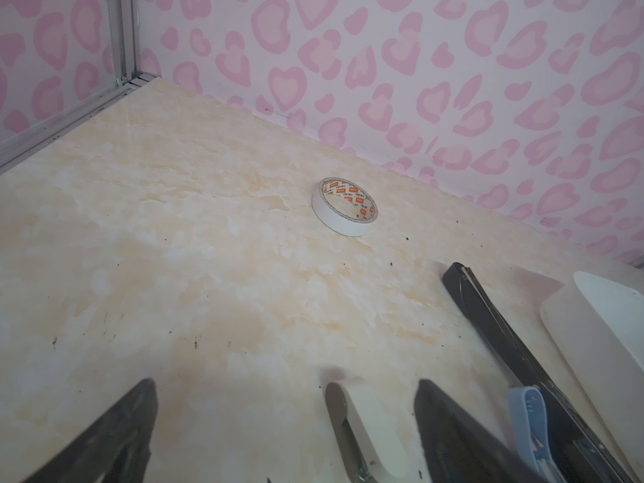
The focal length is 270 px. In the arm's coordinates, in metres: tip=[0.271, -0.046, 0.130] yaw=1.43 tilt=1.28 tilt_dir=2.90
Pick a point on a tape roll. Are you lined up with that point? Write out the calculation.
Tape roll: pixel (351, 220)
Where the gripper would land, going straight down: (220, 463)
Error right in the picture ≈ 0.126 m
Error up in the picture ≈ 0.235 m
Picture right, in the arm's axes = (cos(yaw), sin(yaw)) = (cos(1.43), sin(1.43)) = (0.140, 0.990)
Picture up, in the arm's axes = (-sin(yaw), cos(yaw)) = (-0.990, 0.140)
Move = error right * picture right + error up * picture up = 0.126 * (0.140, 0.990) + 0.235 * (-0.990, 0.140) = (-0.215, 0.158) m
Target = tip + move = (0.271, -0.046) + (-0.215, 0.158) = (0.056, 0.112) m
Length of the move = sqrt((-0.215)^2 + 0.158^2) = 0.267 m
Lined up (within 0.02 m)? 0.267 >= 0.02, so no
